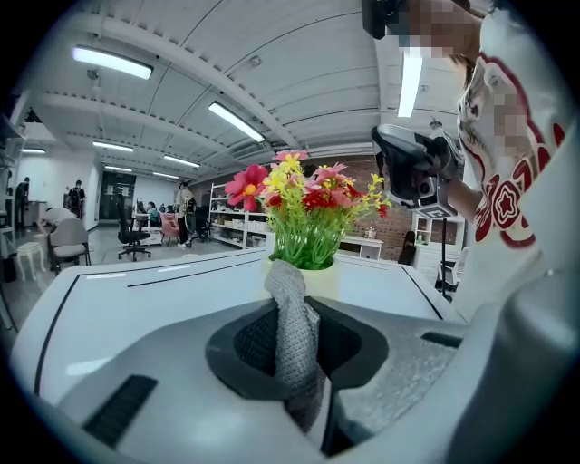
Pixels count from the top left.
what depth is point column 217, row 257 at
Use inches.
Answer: 14.4 inches.
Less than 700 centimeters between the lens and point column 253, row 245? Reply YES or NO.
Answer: YES
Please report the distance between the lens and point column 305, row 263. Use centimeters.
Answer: 14.2 centimeters, roughly.
